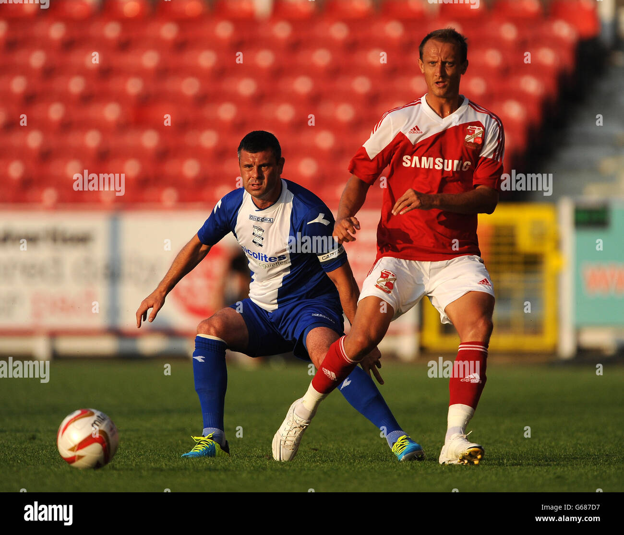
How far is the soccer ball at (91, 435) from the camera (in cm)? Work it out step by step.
Edges: (56, 438), (118, 438)
Physical size: about 30.3 cm
Apparent size = 118 - 56 = 62 px
Focal length: about 920 px
Distance = focal length * physical size / apparent size = 920 * 30.3 / 62 = 449.6 cm
